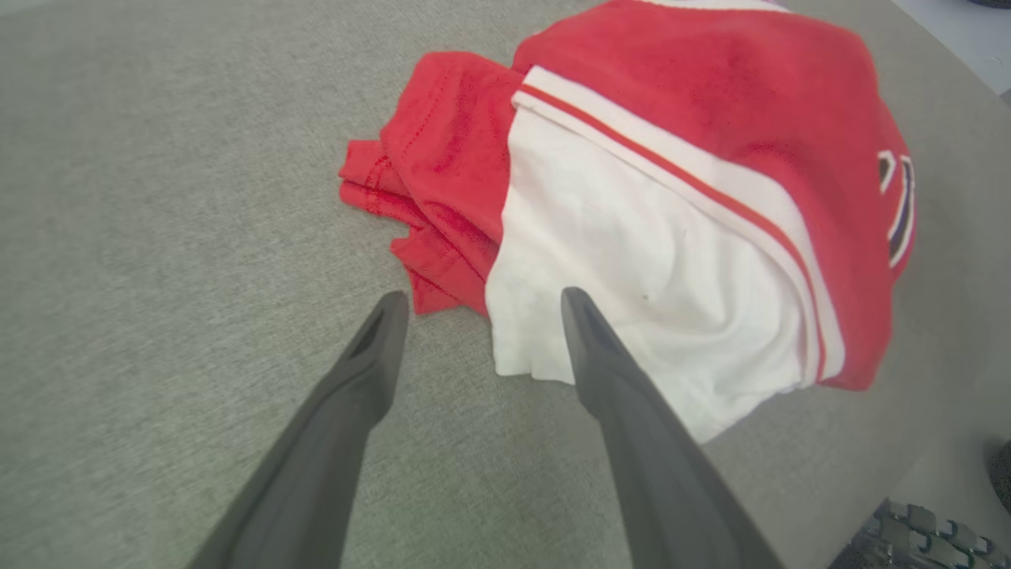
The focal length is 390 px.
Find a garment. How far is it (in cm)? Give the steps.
Location: (714, 182)
Endpoints: (507, 194), (911, 242)
Span in pixels = √((911 − 507)² + (242 − 194)²) = 407 px
Physical span ≈ 14.7 cm
Depth = focal length × physical span / span in pixels = 390 × 14.7 / 407 = 14.1 cm
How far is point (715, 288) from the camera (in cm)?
12.0
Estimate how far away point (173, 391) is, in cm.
13.2
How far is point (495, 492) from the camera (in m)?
0.139
